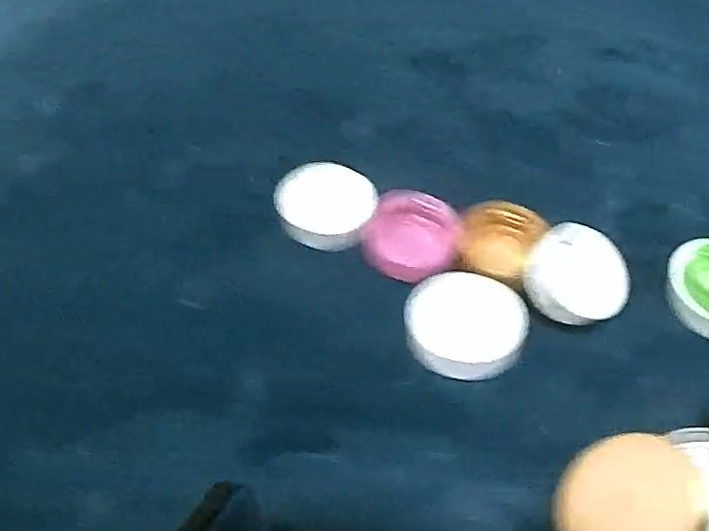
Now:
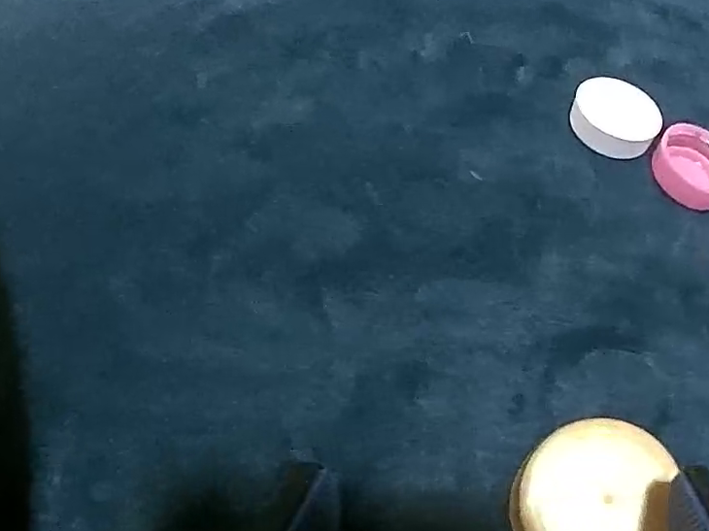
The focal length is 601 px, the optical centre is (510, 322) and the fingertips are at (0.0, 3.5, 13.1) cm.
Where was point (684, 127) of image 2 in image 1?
[398, 196]
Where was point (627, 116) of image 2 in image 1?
[335, 203]
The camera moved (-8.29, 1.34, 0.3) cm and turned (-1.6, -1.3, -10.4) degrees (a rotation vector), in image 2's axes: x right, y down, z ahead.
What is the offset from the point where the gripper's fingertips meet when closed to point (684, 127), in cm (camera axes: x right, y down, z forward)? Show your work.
In image 1: (398, 196)
Lens distortion: significant, but it mostly cancels in the depth
Corrected for the turn = (398, 196) rotated by (1.6, 1.3, 10.4) degrees = (437, 162)
Parallax in x = 437 − 684 = -247 px
Pixels from centre = 437 − 510 = -73 px
Depth = (focal length × move right − pixels from centre × move ahead) / parallax = (601 × (-8.29) − (-73) × 0.3) / (-247) = (-4982.29 − (-21.9)) / (-247) = -4960.39 / (-247) = 20.1 cm
Right of the camera ≈ 6.2 cm
Down from the camera ≈ -7.0 cm
From the fingertips = (right, down, depth) − fingertips = (6.2, -7.0, 20.1) − (0.0, 3.5, 13.1) = (6.2, -10.5, 7.0) cm
Between the fingers? no
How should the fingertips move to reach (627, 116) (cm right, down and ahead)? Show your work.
In image 1: (335, 203)
Lens distortion: small
Corrected for the turn = (335, 203) rotated by (1.6, 1.3, 10.4) degrees = (374, 158)
Parallax in x = 374 − 627 = -253 px
Pixels from centre = 374 − 510 = -136 px
Depth = (focal length × move right − pixels from centre × move ahead) / parallax = (601 × (-8.29) − (-136) × 0.3) / (-253) = (-4982.29 − (-40.8)) / (-253) = -4941.49 / (-253) = 19.5 cm
Right of the camera ≈ 4.0 cm
Down from the camera ≈ -7.1 cm
From the fingertips = (right, down, depth) − fingertips = (4.0, -7.1, 19.5) − (0.0, 3.5, 13.1) = (4.0, -10.6, 6.4) cm
Between the fingers? no
